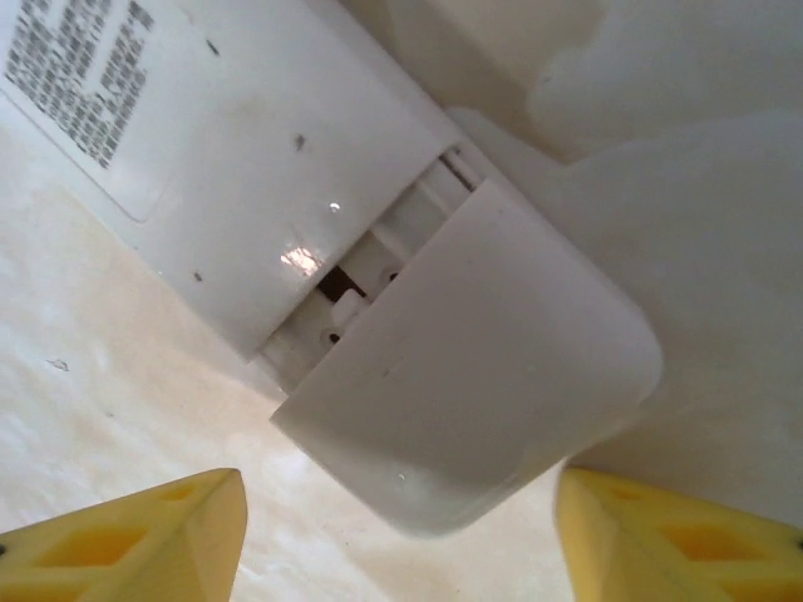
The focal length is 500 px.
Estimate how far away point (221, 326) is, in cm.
8.2
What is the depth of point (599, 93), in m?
0.07
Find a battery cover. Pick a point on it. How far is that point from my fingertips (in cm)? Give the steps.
Where the fingertips would meet: at (405, 492), depth ≈ 9.3 cm
Battery cover: at (477, 378), depth ≈ 7.0 cm
Forward = object depth - fingertip depth = 7.0 - 9.3 = -2.3 cm
Right of the fingertips ≈ 1.0 cm
Down from the fingertips ≈ -2.5 cm
Straight-line distance = √(forward² + right² + down²) = √((-2.3)² + 1.0² + (-2.5)²) = 3.5 cm
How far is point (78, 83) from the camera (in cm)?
7.1
